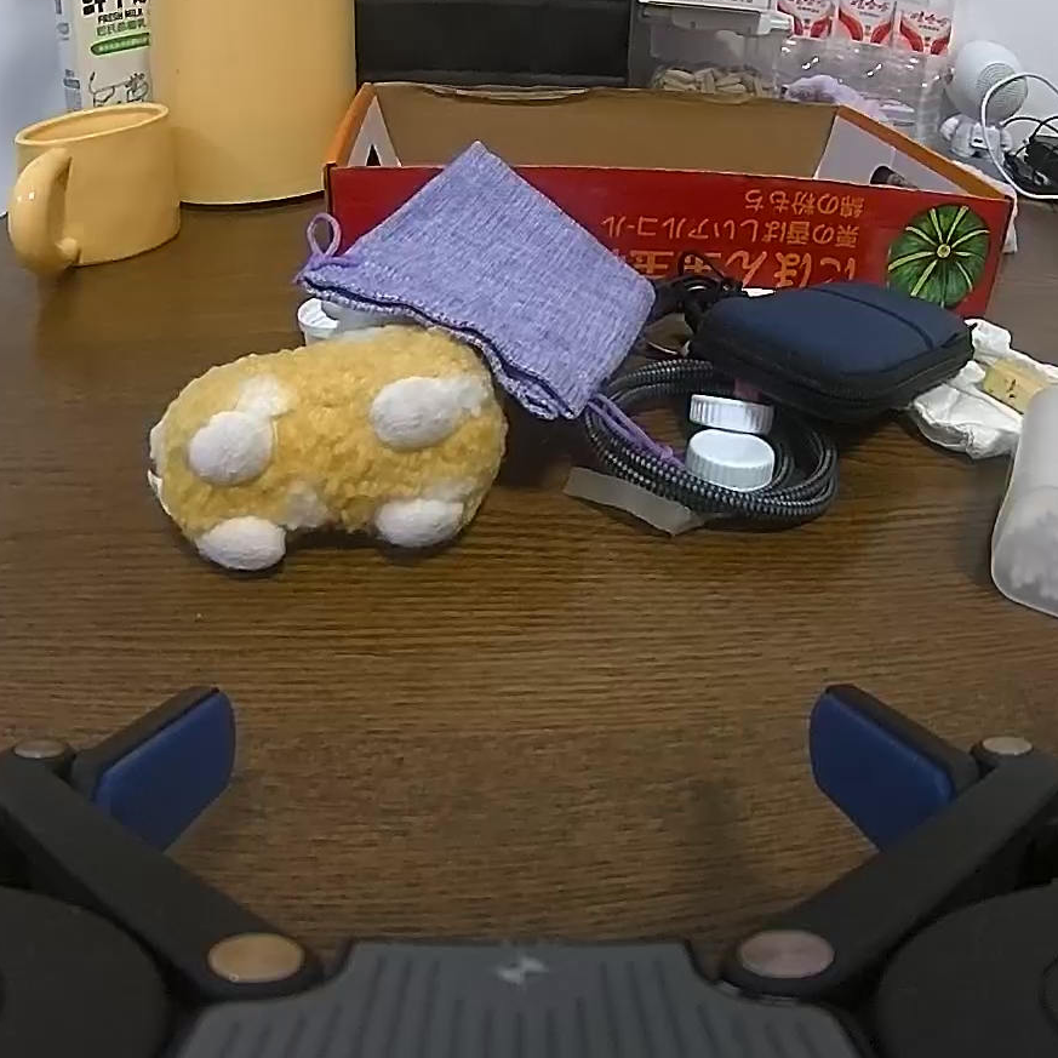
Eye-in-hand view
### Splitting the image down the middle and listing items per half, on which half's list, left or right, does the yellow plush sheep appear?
left

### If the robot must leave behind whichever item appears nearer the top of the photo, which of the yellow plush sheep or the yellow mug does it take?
the yellow plush sheep

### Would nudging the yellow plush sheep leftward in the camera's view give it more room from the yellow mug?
no

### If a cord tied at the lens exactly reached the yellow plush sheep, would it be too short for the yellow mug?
yes

